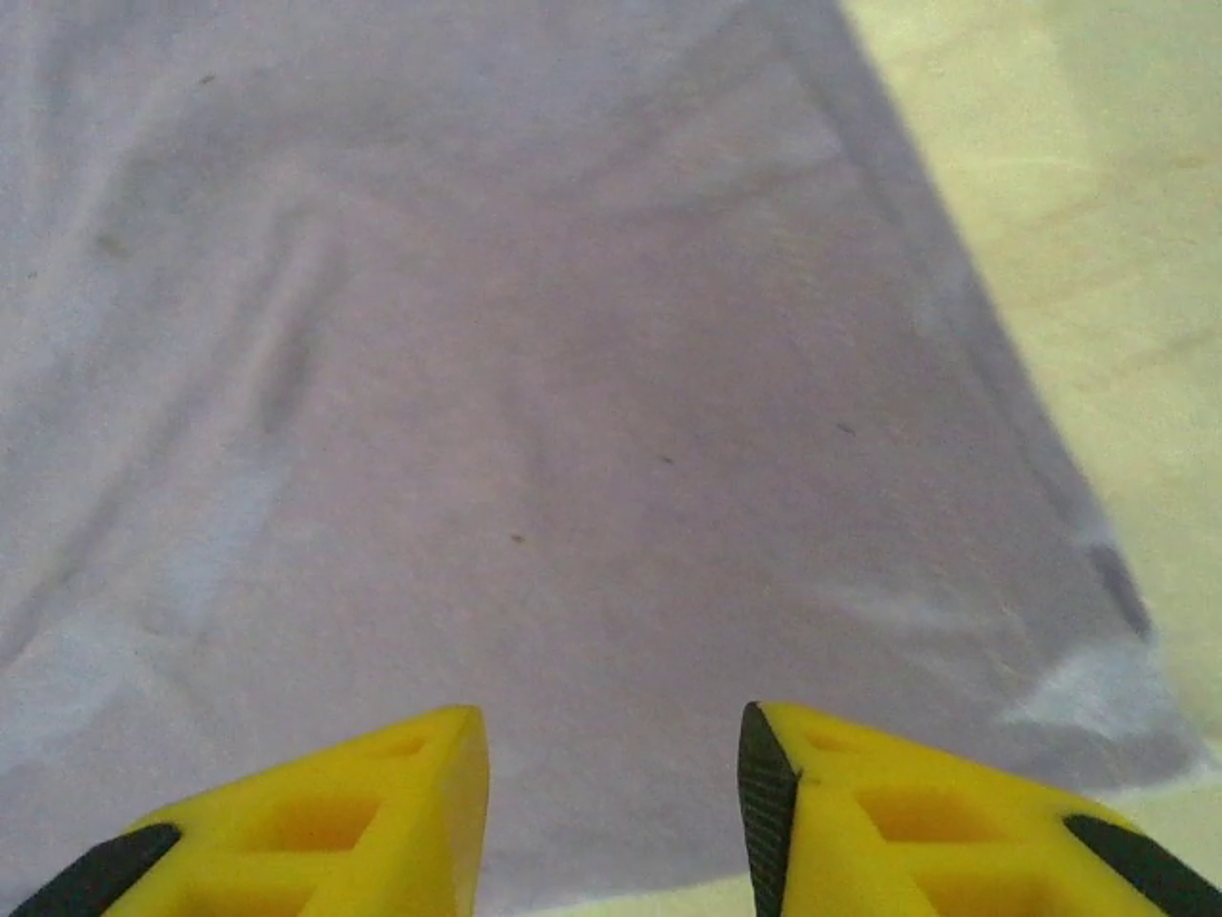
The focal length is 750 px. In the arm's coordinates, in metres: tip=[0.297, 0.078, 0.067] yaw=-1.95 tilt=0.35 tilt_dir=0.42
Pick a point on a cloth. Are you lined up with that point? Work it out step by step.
Cloth: pixel (527, 362)
Where the gripper would land: (685, 579)
Offset right in the picture ≈ -0.030 m
Offset up in the picture ≈ 0.043 m
Picture right, in the arm's axes = (cos(yaw), sin(yaw)) = (cos(-1.95), sin(-1.95)) = (-0.370, -0.929)
Picture up, in the arm's axes = (-sin(yaw), cos(yaw)) = (0.929, -0.370)
Move = offset right × picture right + offset up × picture up = -0.030 × (-0.370, -0.929) + 0.043 × (0.929, -0.370) = (0.051, 0.012) m
Goal = tip + move = (0.297, 0.078) + (0.051, 0.012) = (0.348, 0.090) m
Distance to move = √(0.051² + 0.012²) = 0.052 m
Lined up (within 0.02 m)? 0.052 ≥ 0.02, so no
